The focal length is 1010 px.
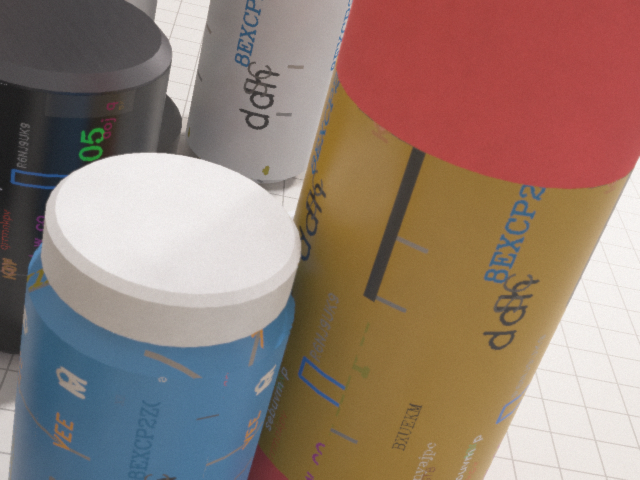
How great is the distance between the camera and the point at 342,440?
0.863 ft

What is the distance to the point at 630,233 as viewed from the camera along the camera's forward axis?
1.715 ft

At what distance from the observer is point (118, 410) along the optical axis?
223 millimetres

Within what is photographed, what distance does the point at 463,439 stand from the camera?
0.862ft

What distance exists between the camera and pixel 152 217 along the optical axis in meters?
0.229

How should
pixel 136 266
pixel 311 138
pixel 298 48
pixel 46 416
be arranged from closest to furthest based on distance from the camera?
pixel 136 266
pixel 46 416
pixel 298 48
pixel 311 138

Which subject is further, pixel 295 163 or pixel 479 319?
pixel 295 163

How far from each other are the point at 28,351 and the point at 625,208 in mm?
389

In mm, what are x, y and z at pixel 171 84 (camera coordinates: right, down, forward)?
(-79, -82, 535)

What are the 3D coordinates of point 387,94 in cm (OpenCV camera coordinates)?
(1.4, -3.1, 21.7)

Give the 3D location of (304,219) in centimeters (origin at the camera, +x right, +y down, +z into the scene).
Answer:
(-0.4, -0.5, 25.4)

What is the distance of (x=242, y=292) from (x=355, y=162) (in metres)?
0.040

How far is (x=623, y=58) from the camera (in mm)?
201

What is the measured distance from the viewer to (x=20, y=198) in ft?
1.009

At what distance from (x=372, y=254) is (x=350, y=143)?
0.026 m

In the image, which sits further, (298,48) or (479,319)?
(298,48)

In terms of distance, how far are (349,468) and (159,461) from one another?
0.057 meters

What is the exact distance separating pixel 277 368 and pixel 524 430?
166 millimetres

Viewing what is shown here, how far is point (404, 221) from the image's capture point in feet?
0.740

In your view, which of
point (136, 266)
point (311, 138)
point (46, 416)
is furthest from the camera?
point (311, 138)

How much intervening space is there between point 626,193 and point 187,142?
0.806 ft

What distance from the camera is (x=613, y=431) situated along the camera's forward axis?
391 mm

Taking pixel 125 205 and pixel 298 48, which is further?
pixel 298 48
